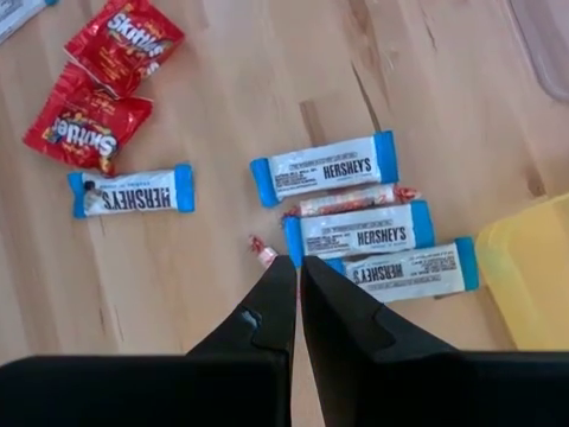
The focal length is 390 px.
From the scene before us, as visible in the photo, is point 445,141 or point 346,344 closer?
point 346,344

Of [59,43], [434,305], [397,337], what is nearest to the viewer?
[397,337]

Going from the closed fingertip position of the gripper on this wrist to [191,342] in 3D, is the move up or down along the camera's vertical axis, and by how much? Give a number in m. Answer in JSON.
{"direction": "down", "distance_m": 0.072}

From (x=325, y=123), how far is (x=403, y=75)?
0.204ft

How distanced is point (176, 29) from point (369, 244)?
210mm

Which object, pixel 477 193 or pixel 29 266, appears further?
pixel 29 266

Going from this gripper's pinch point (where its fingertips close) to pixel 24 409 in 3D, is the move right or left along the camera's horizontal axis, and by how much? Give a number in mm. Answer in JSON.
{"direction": "left", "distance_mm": 31}

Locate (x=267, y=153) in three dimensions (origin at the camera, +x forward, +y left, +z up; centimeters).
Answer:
(27.2, 1.2, 4.2)

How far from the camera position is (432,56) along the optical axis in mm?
265

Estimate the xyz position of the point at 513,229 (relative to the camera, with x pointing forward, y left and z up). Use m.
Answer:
(0.250, -0.145, -0.010)

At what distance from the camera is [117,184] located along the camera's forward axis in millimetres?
267

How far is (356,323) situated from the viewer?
0.230ft

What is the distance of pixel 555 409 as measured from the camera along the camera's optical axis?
1.51 inches

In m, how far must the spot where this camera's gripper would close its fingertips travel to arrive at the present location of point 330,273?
0.016

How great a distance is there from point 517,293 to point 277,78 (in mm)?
212

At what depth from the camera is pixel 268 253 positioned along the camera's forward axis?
10.12 inches

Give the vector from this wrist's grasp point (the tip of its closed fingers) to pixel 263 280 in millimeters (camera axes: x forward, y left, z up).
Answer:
(-21, 11, 2)

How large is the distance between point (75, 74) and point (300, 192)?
19.2 cm

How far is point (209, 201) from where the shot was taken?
0.900 feet

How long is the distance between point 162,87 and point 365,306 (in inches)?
10.23

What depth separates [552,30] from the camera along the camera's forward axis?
0.257 meters

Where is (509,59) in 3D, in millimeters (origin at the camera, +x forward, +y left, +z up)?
(259, -148, 102)

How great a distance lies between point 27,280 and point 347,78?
28.1 cm

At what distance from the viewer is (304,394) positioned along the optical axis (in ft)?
0.845

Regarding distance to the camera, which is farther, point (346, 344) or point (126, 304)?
point (126, 304)

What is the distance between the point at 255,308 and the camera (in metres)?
0.073

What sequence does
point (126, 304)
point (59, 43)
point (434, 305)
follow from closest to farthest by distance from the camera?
point (434, 305), point (126, 304), point (59, 43)
